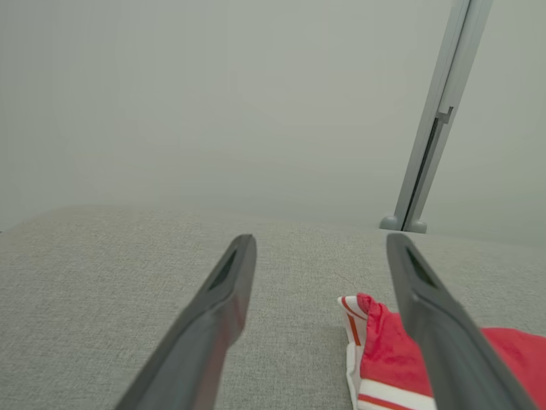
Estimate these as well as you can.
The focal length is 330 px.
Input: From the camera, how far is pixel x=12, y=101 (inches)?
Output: 28.6 in
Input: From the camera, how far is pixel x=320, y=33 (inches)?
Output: 24.2 in
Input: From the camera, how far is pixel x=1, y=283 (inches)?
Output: 11.8 in
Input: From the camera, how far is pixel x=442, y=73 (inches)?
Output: 24.2 in
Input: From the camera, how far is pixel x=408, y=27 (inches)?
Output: 23.2 in
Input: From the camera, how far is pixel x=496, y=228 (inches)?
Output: 28.6 in
